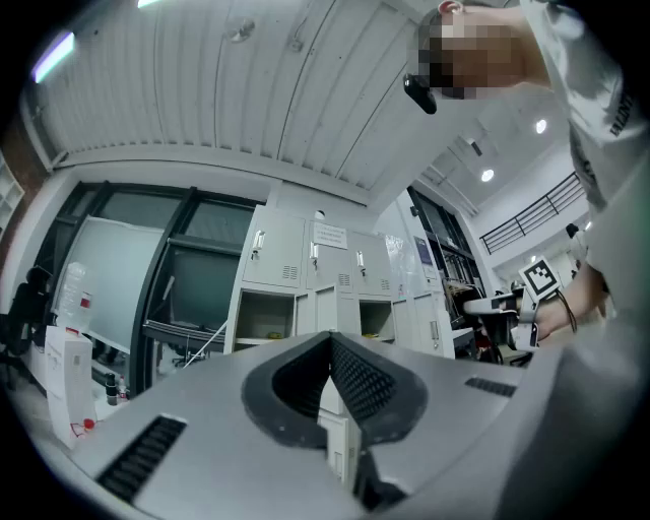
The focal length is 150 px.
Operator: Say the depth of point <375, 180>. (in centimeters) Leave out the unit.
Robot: 183.8
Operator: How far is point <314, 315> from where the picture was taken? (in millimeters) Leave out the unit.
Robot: 563
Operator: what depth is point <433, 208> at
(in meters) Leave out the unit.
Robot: 4.532
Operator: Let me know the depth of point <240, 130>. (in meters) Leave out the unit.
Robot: 1.172
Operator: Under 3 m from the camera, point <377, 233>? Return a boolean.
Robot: true
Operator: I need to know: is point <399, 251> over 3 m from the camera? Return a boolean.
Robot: false
